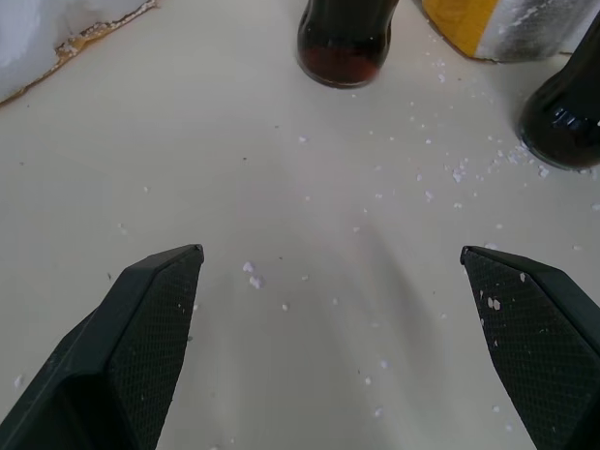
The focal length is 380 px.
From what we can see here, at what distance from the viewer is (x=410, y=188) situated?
194 mm

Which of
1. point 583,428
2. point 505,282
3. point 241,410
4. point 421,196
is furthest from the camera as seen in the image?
point 421,196

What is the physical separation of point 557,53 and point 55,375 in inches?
13.33

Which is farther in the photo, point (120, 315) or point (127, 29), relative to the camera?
point (127, 29)

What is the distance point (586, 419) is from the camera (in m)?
0.061

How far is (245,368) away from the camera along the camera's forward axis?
14.1 cm

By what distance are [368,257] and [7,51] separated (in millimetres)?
223

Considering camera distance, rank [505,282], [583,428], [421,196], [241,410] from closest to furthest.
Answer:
[583,428]
[505,282]
[241,410]
[421,196]

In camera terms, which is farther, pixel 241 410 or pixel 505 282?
pixel 241 410

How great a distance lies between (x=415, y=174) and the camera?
0.653ft

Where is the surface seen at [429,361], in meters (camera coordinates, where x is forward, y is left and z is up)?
(0.150, -0.051, -0.054)

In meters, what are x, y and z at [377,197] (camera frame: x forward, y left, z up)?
(0.188, -0.038, 0.013)

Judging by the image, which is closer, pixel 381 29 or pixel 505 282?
pixel 505 282

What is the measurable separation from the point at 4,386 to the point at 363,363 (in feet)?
0.426

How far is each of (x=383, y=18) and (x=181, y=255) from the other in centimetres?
18.2

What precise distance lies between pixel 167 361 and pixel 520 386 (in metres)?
0.072

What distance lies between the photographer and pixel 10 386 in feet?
0.433

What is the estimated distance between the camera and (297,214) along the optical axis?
0.586 feet

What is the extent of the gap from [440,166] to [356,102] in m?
0.061

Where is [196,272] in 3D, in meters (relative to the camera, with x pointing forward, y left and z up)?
(0.099, 0.027, -0.012)

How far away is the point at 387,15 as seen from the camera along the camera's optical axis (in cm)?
20.8

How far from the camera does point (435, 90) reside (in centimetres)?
23.6

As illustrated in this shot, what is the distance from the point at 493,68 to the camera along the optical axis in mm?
252
